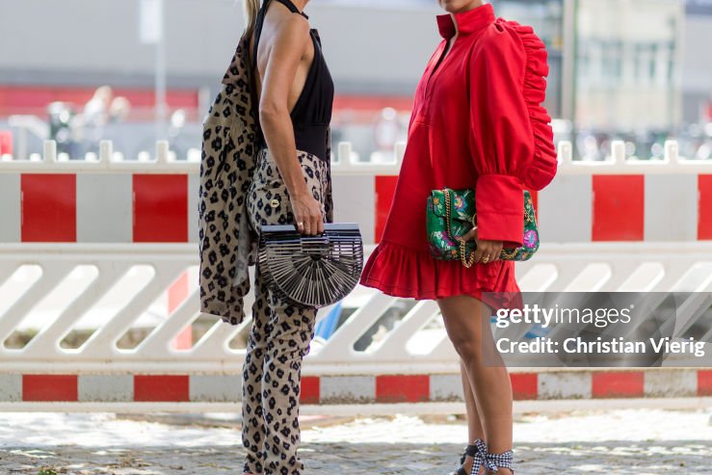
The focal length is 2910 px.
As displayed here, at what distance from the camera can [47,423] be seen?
44.9 ft

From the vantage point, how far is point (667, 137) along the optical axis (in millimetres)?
59865

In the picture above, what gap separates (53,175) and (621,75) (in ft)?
172

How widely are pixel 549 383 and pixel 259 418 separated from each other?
302cm

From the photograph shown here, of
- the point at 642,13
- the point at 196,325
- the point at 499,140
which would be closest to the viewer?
the point at 499,140

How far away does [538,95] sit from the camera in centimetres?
946

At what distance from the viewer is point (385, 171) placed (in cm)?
1244

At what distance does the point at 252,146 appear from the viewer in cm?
965

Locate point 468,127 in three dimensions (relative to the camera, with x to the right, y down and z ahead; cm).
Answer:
(37, -36, 943)

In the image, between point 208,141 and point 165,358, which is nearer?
point 208,141

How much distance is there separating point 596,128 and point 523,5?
33.9 ft

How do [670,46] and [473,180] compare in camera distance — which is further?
[670,46]

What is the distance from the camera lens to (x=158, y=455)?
1210 centimetres

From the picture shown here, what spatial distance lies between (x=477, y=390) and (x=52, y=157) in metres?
3.24

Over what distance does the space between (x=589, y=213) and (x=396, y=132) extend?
46.4 metres

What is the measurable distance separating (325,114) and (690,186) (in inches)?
139

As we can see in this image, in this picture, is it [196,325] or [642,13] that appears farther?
[642,13]

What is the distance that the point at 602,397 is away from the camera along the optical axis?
41.8ft

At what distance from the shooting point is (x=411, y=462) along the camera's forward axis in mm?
11856

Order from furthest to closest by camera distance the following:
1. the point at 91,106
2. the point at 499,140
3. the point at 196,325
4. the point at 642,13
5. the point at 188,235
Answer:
the point at 642,13 → the point at 91,106 → the point at 196,325 → the point at 188,235 → the point at 499,140

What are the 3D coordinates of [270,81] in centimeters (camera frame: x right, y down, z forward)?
(-27, -49, 907)

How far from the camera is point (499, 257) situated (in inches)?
371

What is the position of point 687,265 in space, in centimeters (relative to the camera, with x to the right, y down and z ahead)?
(145, 12, 1272)
